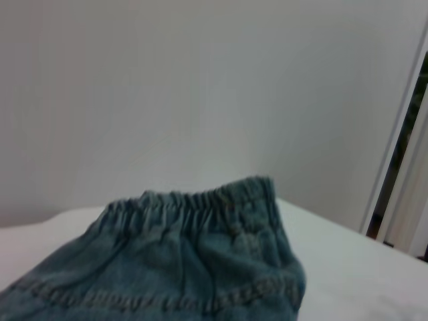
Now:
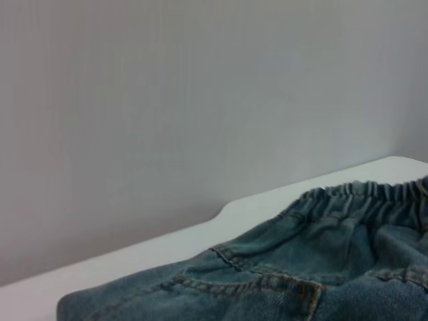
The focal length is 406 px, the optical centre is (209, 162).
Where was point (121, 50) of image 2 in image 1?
out of view
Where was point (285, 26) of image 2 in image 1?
[142, 53]
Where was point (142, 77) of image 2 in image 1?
out of view
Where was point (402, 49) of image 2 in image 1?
[262, 95]
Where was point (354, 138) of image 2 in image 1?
[213, 168]
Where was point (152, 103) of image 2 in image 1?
out of view
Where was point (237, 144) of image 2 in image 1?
[83, 155]
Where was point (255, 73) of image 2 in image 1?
[108, 90]
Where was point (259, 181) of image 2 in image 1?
[107, 195]
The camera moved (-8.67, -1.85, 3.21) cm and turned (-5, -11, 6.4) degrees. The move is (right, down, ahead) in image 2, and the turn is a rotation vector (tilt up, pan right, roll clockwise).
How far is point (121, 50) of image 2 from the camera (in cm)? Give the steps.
In image 1: out of view, so can't triangulate
Estimated depth: about 33.9 cm
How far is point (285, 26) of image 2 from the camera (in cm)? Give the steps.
In image 1: (142, 53)
Lens distortion: small
With the camera's turn undone = (142, 53) rotated by (5, 11, -6.4) degrees = (206, 20)
Disparity in x = 206 - 285 = -79 px
Pixels from centre = 206 - 209 = -3 px
Depth = (focal length * move right - pixels from centre * move ahead) / disparity = (406 * (-8.67) - (-3) * 3.21) / (-79) = (-3520.02 - (-9.63)) / (-79) = -3510.39 / (-79) = 44.4 cm
